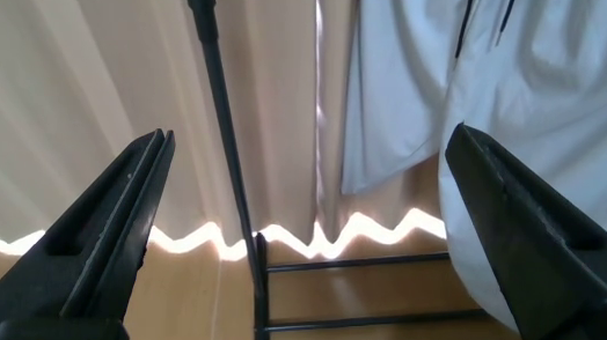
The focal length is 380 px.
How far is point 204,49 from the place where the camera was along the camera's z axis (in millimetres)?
484

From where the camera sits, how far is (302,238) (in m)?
1.150

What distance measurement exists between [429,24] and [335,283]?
738 mm

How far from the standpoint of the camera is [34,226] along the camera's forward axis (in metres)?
1.085

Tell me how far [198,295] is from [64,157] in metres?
0.513

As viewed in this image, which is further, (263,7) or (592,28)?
(263,7)

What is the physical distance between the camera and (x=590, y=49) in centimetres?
40.9

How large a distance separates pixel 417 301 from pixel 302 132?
0.556 meters

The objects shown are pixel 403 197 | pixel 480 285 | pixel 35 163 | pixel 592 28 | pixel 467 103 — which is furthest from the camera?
pixel 403 197

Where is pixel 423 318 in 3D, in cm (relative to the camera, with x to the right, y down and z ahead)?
(30.0, 37.7, 99.2)

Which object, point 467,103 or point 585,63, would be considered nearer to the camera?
point 585,63

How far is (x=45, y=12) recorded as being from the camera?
624 mm

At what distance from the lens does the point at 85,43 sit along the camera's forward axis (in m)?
0.641

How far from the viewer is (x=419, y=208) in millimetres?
1134

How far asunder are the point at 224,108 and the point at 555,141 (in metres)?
0.445

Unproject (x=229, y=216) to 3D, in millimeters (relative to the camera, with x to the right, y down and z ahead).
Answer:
(-209, 129, 1049)

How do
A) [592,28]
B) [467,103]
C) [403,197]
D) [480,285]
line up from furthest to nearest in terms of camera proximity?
[403,197] > [480,285] > [467,103] > [592,28]

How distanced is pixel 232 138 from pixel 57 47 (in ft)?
1.337

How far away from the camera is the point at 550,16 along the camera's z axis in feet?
1.408

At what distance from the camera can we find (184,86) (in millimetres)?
768

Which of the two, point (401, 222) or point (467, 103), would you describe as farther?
point (401, 222)

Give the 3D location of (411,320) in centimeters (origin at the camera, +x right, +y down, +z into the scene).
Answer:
(27.1, 38.4, 99.5)

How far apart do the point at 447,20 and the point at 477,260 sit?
1.363 feet
